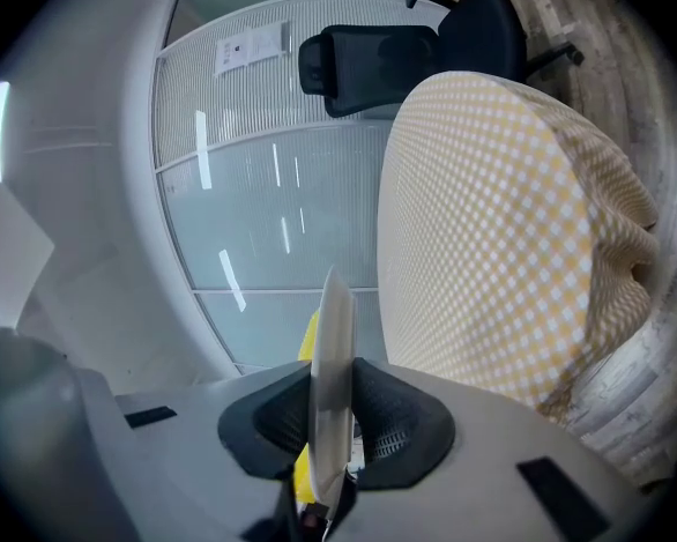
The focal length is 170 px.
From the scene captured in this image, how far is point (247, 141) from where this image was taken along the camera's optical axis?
83.9 centimetres

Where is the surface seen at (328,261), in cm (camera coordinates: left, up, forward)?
(6.7, 6.3, 117.9)

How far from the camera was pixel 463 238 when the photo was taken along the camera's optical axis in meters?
0.235

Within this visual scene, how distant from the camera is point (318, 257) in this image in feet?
3.828

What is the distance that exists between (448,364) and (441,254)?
0.680 feet

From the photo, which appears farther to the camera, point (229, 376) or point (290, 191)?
point (229, 376)

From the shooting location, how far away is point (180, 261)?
3.960 feet

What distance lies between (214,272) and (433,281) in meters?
1.505

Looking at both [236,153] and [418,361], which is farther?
[236,153]

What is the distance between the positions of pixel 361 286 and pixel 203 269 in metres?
1.282

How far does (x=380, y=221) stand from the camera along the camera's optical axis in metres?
0.864

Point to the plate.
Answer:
(333, 359)

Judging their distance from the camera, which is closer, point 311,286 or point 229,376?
point 311,286

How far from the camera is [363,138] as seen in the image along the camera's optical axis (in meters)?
0.837

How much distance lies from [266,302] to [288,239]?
578 mm

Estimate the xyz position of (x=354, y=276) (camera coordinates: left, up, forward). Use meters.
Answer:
(-0.110, -0.041, 1.229)

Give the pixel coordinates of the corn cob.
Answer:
(309, 338)

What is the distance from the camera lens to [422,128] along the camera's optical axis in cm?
31.1

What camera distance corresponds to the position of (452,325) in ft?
0.884
